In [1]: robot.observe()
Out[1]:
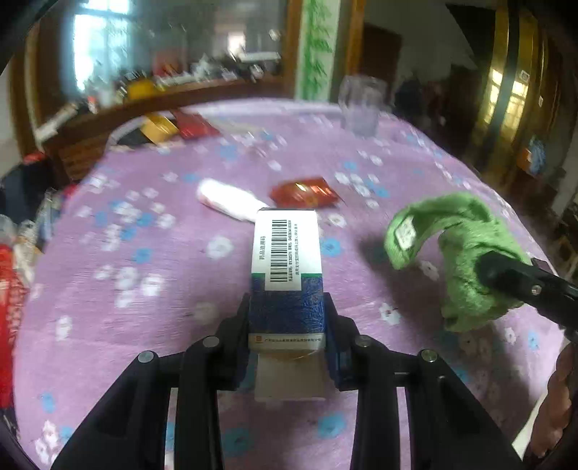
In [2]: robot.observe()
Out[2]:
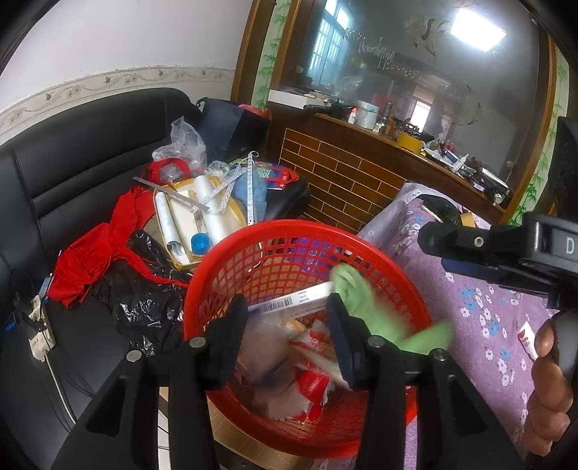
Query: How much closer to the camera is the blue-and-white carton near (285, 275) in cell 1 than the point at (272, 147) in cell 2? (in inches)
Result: 37.2 inches
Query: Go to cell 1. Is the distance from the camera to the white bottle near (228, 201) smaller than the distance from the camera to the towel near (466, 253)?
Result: No
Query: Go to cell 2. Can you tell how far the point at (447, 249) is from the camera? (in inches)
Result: 3.8 inches
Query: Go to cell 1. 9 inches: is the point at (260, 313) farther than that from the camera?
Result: No
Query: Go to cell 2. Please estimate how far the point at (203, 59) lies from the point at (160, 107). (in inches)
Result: 20.8 inches
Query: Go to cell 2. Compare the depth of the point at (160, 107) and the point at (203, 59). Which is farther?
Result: The point at (203, 59)
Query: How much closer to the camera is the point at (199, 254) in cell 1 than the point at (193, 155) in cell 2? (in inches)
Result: 20.9 inches
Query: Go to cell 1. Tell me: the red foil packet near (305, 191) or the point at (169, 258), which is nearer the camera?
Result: The point at (169, 258)
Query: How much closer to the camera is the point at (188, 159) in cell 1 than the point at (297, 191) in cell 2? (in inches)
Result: 22.1 inches
